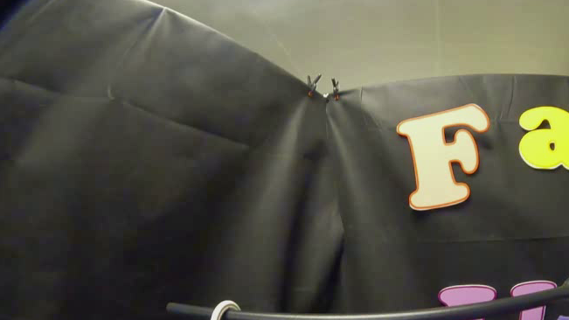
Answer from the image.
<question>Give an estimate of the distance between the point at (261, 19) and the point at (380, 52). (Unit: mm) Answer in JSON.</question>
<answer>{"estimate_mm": 832}</answer>
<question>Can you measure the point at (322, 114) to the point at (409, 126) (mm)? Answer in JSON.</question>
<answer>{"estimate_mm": 302}</answer>
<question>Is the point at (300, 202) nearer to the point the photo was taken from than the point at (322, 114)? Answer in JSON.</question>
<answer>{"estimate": true}</answer>
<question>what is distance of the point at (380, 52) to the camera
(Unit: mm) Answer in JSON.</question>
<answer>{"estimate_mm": 1545}</answer>
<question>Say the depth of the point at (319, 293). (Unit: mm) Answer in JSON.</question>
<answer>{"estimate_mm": 608}</answer>
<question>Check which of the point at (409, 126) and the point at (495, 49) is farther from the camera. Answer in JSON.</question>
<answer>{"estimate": "point at (495, 49)"}</answer>
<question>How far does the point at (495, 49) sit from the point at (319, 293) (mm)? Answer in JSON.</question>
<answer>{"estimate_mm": 1432}</answer>
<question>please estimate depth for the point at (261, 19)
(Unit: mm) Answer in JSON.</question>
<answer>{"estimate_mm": 1708}</answer>
